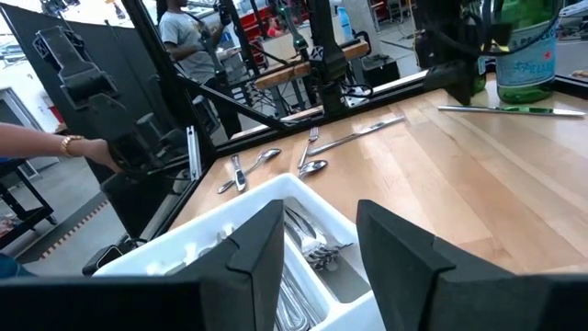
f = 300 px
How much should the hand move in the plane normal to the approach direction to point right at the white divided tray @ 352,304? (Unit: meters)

0.035 right and 0.127 down

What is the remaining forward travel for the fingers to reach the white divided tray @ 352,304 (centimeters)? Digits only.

8.3

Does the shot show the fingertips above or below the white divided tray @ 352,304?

above

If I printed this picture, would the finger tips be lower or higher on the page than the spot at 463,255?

higher

